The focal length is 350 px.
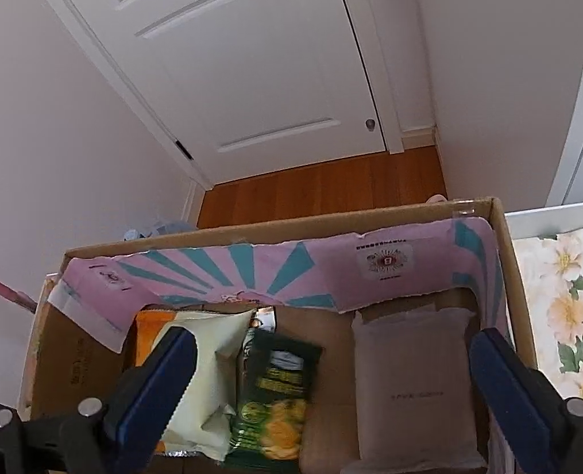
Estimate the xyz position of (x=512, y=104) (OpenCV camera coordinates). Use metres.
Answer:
(0.209, -0.129, 0.274)

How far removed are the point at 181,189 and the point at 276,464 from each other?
132.0 centimetres

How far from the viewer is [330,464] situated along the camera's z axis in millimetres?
178

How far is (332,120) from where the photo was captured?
1.157 m

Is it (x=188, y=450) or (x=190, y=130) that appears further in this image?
(x=190, y=130)

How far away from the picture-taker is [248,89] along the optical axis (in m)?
1.066

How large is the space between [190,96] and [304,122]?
1.326 feet

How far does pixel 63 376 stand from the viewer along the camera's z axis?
22.3cm

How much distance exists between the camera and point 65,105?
85.1 centimetres

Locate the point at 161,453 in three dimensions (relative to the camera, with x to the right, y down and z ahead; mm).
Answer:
(-103, 162, 217)

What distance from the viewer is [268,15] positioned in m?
0.830

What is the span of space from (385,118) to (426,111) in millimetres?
145

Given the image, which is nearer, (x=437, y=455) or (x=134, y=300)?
(x=437, y=455)

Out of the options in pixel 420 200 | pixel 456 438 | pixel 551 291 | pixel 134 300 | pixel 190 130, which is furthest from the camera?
pixel 190 130

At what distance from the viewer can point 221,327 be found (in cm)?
24.0

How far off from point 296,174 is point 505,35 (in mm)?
1143

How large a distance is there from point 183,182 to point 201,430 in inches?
51.52

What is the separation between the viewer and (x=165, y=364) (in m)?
0.089

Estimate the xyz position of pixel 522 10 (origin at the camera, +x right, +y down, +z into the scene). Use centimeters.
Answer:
(16.5, -17.1, 17.8)

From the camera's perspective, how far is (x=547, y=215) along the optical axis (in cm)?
19.0

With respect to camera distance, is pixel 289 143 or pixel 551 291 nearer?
pixel 551 291

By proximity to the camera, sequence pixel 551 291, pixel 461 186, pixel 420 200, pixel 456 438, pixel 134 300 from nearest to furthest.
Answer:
pixel 456 438 → pixel 551 291 → pixel 134 300 → pixel 461 186 → pixel 420 200

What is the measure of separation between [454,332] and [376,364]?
0.160 feet
